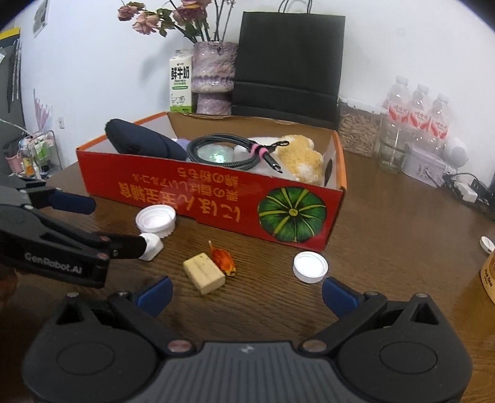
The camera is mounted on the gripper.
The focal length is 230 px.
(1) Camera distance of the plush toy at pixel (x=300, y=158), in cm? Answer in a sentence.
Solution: The z-distance from the camera to the plush toy at pixel (x=300, y=158) is 27.9cm.
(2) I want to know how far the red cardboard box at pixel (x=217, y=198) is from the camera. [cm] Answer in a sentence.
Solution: The red cardboard box at pixel (x=217, y=198) has a depth from the camera of 20.8cm.
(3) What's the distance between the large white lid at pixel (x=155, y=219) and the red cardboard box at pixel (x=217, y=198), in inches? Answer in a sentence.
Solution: Going straight from the large white lid at pixel (x=155, y=219) to the red cardboard box at pixel (x=217, y=198) covers 2.6in.
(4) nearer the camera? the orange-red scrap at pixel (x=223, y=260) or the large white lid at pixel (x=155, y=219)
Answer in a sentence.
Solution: Out of the orange-red scrap at pixel (x=223, y=260) and the large white lid at pixel (x=155, y=219), closest to the camera is the orange-red scrap.
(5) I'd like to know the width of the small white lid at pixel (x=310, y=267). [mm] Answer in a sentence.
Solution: The estimated width of the small white lid at pixel (x=310, y=267) is 31mm.
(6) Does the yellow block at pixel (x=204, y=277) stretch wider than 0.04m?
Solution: no
